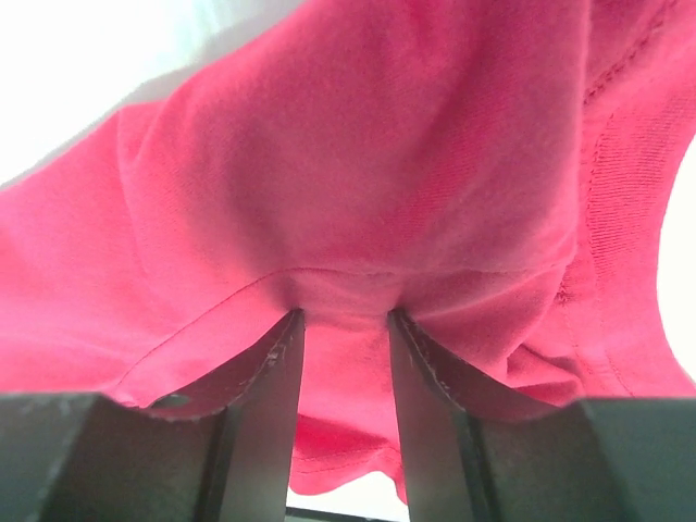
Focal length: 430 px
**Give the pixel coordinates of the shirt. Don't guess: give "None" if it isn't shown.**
<359, 163>

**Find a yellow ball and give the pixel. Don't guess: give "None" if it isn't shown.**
None

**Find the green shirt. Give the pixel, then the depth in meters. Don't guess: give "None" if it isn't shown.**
None

